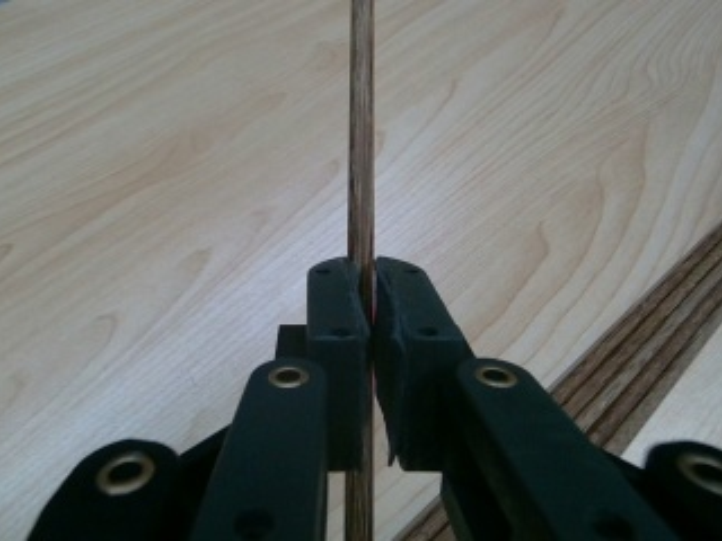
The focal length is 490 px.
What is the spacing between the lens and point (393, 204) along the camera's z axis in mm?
249

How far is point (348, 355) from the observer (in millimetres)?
80

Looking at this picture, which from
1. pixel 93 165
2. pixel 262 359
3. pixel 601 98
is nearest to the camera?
pixel 262 359

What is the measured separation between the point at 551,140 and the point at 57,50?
0.964ft

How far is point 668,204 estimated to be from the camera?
0.269m

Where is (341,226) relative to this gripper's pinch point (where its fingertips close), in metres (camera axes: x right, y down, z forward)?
(-0.008, -0.029, 0.125)

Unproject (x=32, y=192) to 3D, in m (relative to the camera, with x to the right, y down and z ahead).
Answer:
(-0.162, -0.039, 0.227)

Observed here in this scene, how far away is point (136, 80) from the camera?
0.890 ft

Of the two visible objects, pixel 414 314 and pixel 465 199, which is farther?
pixel 465 199

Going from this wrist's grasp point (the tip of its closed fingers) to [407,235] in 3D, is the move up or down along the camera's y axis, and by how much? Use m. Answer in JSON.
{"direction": "up", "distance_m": 0.024}

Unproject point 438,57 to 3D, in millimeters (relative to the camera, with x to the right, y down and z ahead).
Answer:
(47, -132, 309)

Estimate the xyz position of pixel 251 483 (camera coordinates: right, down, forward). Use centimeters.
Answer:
(-1.2, 2.3, 5.3)

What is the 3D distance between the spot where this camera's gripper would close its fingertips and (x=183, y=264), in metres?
0.132

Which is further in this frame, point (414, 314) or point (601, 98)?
point (601, 98)

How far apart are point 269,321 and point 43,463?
3.97 inches

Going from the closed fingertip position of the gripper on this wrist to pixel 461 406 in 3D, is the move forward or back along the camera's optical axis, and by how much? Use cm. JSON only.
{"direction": "back", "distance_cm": 4.2}

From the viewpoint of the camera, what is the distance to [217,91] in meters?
0.274

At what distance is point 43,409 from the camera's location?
0.591 feet

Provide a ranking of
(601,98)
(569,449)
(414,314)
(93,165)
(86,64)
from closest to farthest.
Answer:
(569,449) < (414,314) < (93,165) < (86,64) < (601,98)

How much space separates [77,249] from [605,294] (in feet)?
0.806

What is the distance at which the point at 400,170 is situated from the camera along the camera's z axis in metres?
0.260

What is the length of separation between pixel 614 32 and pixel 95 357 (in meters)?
0.369

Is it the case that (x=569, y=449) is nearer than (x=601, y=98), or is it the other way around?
(x=569, y=449)

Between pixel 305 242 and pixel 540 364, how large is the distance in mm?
116

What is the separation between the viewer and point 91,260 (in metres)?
0.214

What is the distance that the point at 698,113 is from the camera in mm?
308
